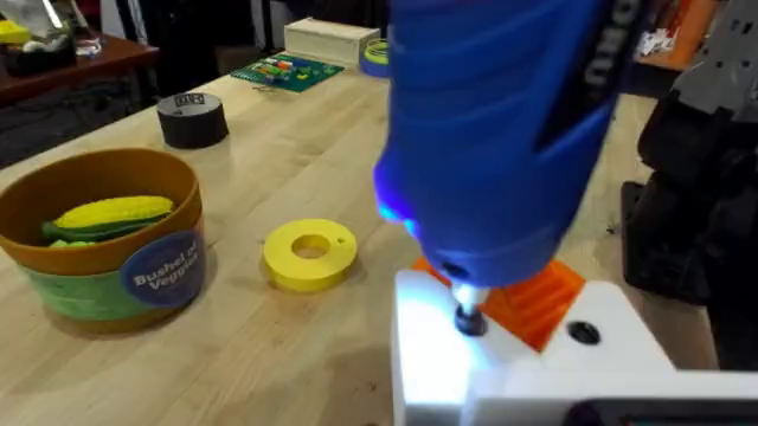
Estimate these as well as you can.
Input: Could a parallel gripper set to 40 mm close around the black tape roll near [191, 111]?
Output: No.
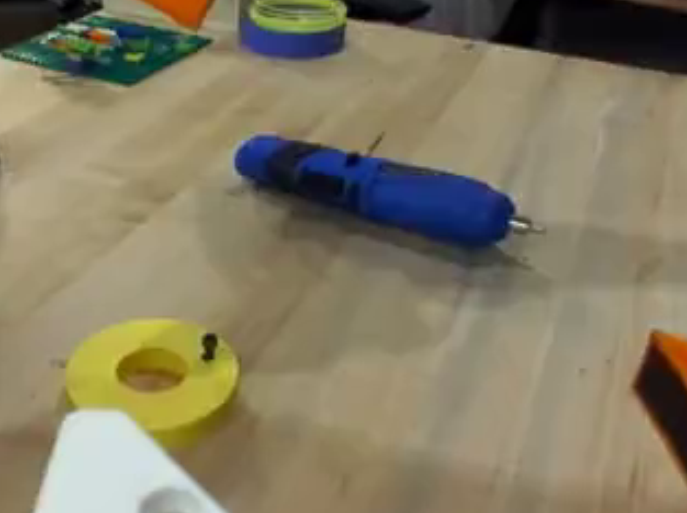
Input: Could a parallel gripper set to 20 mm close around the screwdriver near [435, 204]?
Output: No.
